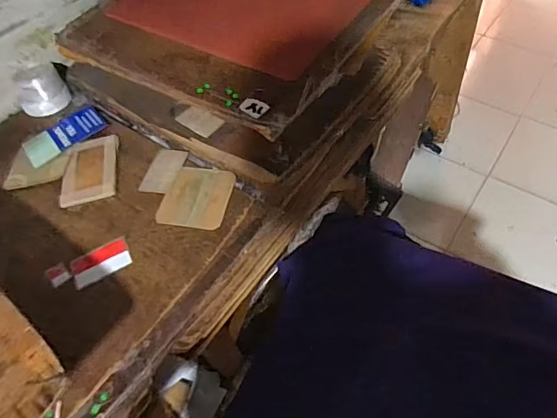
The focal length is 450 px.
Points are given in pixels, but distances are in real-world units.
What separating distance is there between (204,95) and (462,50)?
1220 millimetres

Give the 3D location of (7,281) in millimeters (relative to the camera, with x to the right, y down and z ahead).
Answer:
(-374, 98, 666)

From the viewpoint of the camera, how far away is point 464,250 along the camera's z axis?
156.6 centimetres

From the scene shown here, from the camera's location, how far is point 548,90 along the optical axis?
2.010 m

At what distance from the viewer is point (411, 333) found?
0.662m

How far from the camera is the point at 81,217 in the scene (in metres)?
0.765

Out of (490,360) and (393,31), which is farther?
(393,31)

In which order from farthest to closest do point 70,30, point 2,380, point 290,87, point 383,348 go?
point 70,30 > point 383,348 > point 290,87 > point 2,380

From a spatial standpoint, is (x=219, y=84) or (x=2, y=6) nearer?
(x=219, y=84)

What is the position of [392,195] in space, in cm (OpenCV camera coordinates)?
(42.5, -5.3, 162.0)

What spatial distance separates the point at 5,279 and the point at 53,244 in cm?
7.9

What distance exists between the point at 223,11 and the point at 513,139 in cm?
157.3

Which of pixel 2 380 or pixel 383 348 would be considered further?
pixel 383 348

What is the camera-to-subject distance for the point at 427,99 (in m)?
1.503

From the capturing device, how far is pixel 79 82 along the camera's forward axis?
94.8 centimetres

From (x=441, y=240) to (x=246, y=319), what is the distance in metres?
0.860

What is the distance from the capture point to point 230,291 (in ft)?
2.333

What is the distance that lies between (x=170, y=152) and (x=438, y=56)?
111.9 cm

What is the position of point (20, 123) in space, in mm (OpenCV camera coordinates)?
(-518, -177, 937)

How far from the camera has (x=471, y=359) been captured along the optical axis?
2.032 ft

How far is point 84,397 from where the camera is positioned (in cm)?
60.3

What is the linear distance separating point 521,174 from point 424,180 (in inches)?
16.15

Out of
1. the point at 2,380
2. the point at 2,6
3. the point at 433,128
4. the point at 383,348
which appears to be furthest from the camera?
the point at 433,128
